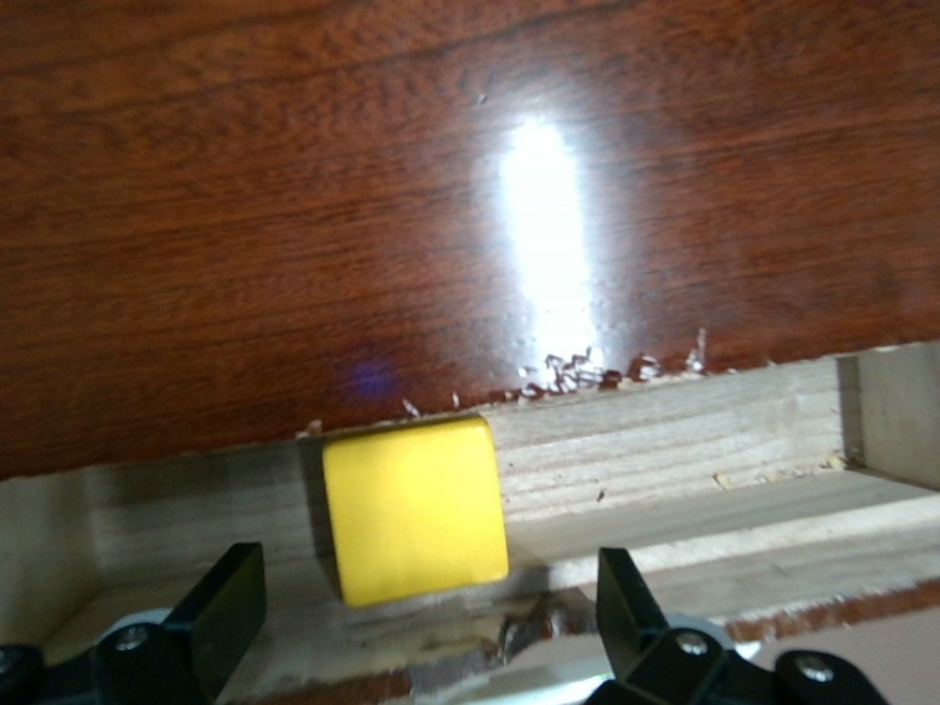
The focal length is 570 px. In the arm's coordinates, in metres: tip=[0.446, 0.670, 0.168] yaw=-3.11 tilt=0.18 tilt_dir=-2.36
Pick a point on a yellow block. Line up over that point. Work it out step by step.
Yellow block: pixel (413, 491)
Where the gripper would land: (435, 559)
Error right in the image ≈ -0.006 m
Error up in the image ≈ 0.020 m
Image right, in the arm's axes = (cos(yaw), sin(yaw)) = (cos(-3.11), sin(-3.11)) = (-1.000, -0.032)
Image up, in the arm's axes = (-sin(yaw), cos(yaw)) = (0.032, -1.000)
Move = error right × image right + error up × image up = -0.006 × (-1.000, -0.032) + 0.020 × (0.032, -1.000) = (0.007, -0.020) m
Goal = tip + move = (0.446, 0.670) + (0.007, -0.020) = (0.453, 0.650) m
Length of the move = √(0.007² + (-0.020)²) = 0.021 m
Already lined up (within 0.02 m)? 0.021 ≥ 0.02, so no
